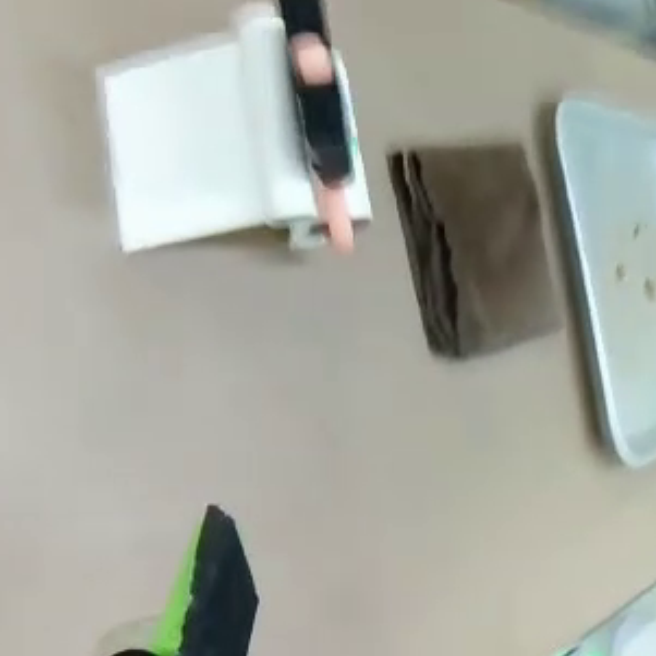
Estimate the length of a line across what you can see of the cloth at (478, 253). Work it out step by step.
Real span ≈ 16.3 cm
Opposite edges: (456, 149), (499, 349)
Span in the image = √((499 − 456)² + (349 − 149)²) = 205 px
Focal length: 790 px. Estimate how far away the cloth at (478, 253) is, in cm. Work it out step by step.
Distance from the camera = focal length × real span ÷ span in the image = 790 × 16.3 ÷ 205 = 62.8 cm
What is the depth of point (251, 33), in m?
0.384
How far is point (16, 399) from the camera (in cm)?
35.1
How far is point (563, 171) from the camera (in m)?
0.716
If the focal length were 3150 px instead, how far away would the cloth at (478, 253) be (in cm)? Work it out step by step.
Distance from the camera = focal length × real span ÷ span in the image = 3150 × 16.3 ÷ 205 = 250.5 cm
